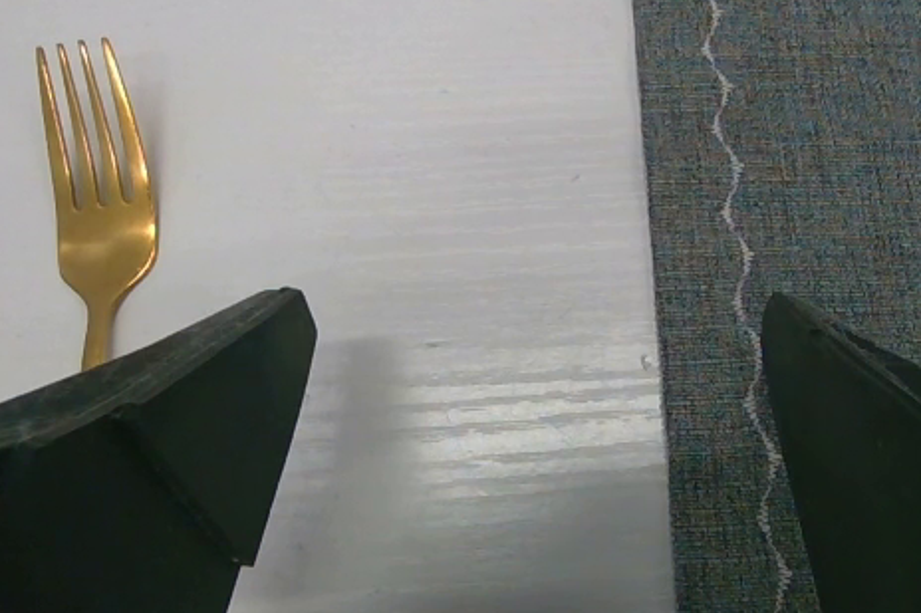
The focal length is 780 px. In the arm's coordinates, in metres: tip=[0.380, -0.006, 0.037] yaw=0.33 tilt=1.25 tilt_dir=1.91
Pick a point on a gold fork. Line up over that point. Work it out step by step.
Gold fork: at (108, 233)
Spot straight below the gripper: (543, 344)
Offset right in the image ≈ -0.110 m
Offset up in the image ≈ 0.027 m
Image right, in the arm's axes = (cos(yaw), sin(yaw)) = (cos(0.33), sin(0.33)) = (0.946, 0.324)
Image up, in the arm's axes = (-sin(yaw), cos(yaw)) = (-0.324, 0.946)
Move = offset right · image right + offset up · image up = -0.110 · (0.946, 0.324) + 0.027 · (-0.324, 0.946) = (-0.113, -0.010) m
New position = tip + move = (0.380, -0.006) + (-0.113, -0.010) = (0.267, -0.016) m
Distance to move = √((-0.113)² + (-0.010)²) = 0.113 m
Already lined up (within 0.02 m)? 0.113 ≥ 0.02, so no
